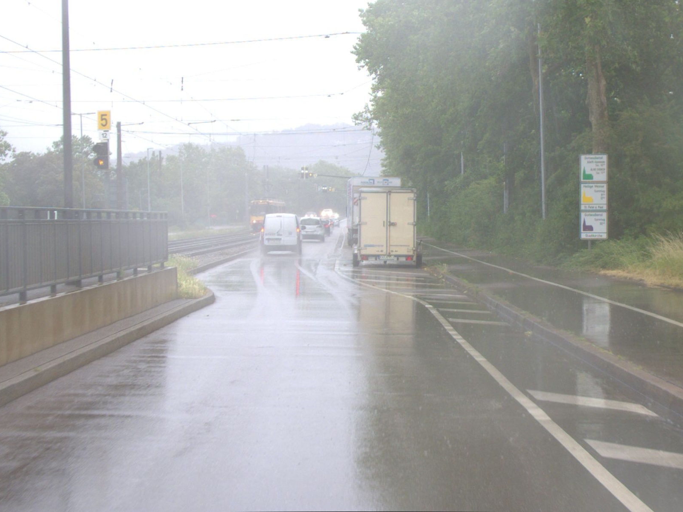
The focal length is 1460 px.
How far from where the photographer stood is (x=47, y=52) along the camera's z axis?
1166 inches

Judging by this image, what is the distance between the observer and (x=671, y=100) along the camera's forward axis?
148ft

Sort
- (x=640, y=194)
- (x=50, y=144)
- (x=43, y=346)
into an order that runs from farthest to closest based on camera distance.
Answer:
(x=640, y=194) → (x=50, y=144) → (x=43, y=346)

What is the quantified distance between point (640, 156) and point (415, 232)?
1089cm

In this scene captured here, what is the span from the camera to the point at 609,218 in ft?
128

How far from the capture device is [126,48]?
29.1 metres

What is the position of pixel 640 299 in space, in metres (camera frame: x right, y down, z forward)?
(7.92, 1.15, 38.73)

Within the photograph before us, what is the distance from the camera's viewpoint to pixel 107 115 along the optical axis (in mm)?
29065

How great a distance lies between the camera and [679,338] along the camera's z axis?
127ft

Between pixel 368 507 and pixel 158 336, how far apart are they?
1140 cm

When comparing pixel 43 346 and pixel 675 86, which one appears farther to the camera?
pixel 675 86

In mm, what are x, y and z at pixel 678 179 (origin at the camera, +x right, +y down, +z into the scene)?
(8975, -2012, 38876)

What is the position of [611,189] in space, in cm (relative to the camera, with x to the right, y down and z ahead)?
(718, -175, 3892)

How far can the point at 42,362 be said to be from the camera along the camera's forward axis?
13930 mm

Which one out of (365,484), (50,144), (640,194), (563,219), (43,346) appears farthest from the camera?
(563,219)

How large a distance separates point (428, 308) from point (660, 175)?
10864 mm

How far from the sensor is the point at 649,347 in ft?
128

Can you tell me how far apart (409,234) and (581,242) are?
30.1 feet

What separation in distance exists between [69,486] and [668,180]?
3291 cm

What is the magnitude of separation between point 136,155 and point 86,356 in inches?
589

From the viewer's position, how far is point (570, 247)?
40733 mm

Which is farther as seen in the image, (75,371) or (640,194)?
(640,194)

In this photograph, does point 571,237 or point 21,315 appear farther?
point 571,237
